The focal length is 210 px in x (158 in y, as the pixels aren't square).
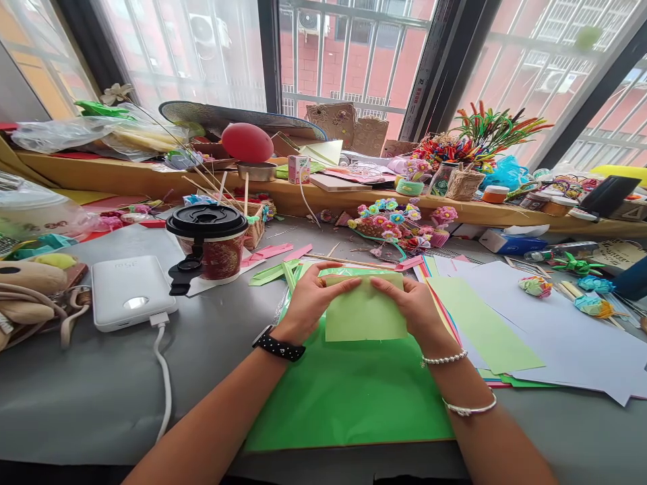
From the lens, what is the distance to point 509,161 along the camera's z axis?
0.61 metres

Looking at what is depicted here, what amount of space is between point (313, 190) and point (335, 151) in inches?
16.61

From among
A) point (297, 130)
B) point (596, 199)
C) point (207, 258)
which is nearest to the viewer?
point (207, 258)

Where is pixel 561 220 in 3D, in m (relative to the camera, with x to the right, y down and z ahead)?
(0.681, -0.083, 0.504)

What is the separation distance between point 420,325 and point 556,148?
137.9cm

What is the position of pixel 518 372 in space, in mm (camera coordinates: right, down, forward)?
(254, 226, 243)

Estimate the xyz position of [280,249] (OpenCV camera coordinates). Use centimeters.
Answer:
(-8.7, 1.9, 48.0)

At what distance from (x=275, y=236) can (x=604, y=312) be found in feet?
2.31

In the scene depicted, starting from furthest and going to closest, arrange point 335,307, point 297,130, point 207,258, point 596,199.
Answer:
point 297,130
point 596,199
point 207,258
point 335,307

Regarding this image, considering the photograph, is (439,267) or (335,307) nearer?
(335,307)

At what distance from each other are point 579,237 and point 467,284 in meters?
0.62

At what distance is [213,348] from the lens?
11.23 inches

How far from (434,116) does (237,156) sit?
88.7 centimetres

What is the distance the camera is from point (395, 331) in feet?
0.84

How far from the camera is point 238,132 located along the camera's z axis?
529 millimetres

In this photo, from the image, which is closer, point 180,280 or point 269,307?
point 180,280

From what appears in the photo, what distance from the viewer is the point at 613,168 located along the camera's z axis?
85.8cm

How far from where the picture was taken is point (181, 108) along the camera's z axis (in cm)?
80.5

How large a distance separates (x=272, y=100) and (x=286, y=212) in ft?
2.52

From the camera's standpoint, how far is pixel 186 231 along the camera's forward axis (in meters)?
0.28

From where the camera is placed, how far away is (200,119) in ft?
2.85

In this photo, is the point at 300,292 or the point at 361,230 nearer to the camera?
the point at 300,292

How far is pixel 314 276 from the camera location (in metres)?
0.29
